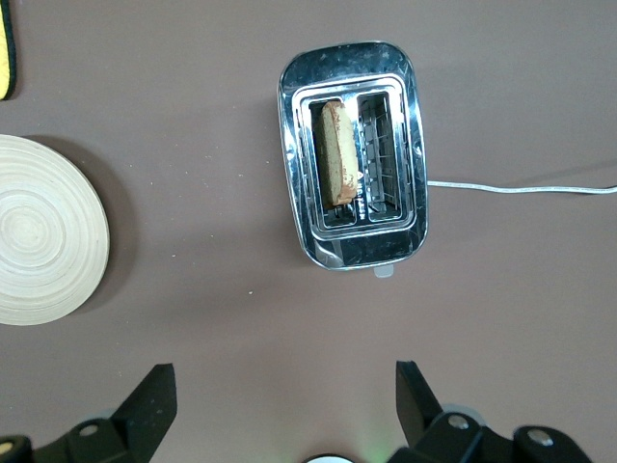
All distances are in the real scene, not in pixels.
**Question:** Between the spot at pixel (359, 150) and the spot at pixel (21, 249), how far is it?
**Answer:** approx. 58.3cm

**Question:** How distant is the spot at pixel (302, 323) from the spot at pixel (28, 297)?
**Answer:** approx. 46.3cm

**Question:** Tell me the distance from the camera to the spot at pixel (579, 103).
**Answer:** approx. 56.7cm

